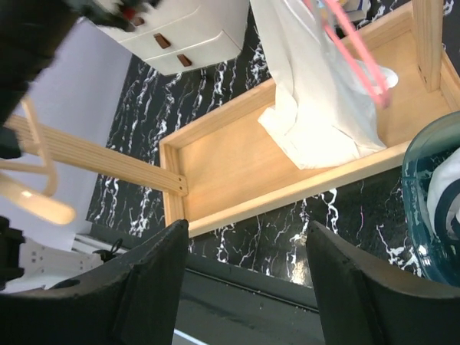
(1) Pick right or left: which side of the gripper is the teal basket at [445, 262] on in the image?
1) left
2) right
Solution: 2) right
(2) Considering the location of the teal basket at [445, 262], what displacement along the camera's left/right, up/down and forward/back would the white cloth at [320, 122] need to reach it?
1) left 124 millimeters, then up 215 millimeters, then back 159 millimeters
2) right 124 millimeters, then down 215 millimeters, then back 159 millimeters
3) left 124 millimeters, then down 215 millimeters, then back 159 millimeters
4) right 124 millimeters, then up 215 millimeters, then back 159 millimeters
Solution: 2) right 124 millimeters, then down 215 millimeters, then back 159 millimeters
